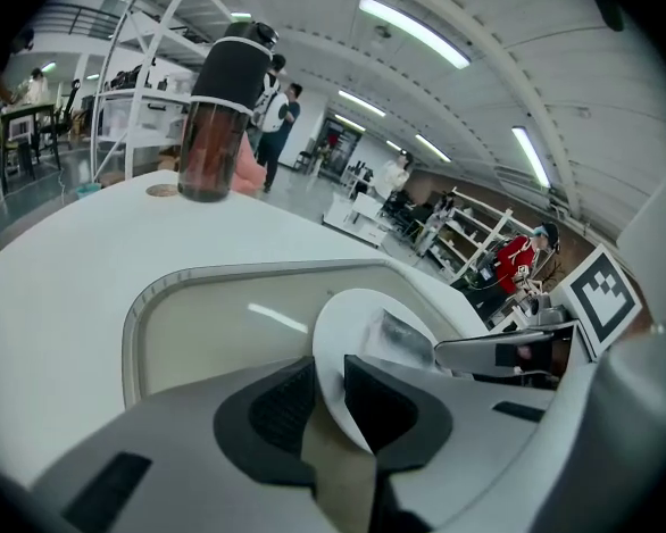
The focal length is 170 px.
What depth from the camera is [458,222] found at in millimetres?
3731

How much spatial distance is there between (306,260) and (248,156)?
1679 millimetres

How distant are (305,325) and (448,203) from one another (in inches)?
164.89

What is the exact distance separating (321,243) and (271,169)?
2868 mm

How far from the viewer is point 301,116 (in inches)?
162.86

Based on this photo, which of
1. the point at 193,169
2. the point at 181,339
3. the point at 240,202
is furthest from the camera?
the point at 240,202

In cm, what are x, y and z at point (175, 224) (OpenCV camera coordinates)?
(-18.4, -5.0, 15.7)

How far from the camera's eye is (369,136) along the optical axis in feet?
15.456

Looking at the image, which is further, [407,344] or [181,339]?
[407,344]

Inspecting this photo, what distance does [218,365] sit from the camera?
0.275 ft

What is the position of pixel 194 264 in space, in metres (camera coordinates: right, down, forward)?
(-0.124, -0.002, 0.130)

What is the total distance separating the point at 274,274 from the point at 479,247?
4107 millimetres

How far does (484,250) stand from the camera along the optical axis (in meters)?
2.810

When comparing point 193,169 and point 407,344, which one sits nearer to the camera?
point 407,344

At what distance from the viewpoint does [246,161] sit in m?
1.306

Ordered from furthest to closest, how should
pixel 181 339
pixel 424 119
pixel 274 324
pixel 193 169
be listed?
1. pixel 424 119
2. pixel 193 169
3. pixel 274 324
4. pixel 181 339

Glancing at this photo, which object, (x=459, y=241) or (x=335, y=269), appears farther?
(x=459, y=241)

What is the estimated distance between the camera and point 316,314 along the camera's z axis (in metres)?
0.148

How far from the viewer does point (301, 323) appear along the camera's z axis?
0.450 ft

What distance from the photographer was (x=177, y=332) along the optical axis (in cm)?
8.4

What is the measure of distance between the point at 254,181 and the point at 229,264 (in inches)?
57.61

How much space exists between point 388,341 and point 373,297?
4.6cm

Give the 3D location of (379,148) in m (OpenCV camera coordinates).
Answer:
(1.491, -3.842, 4.855)
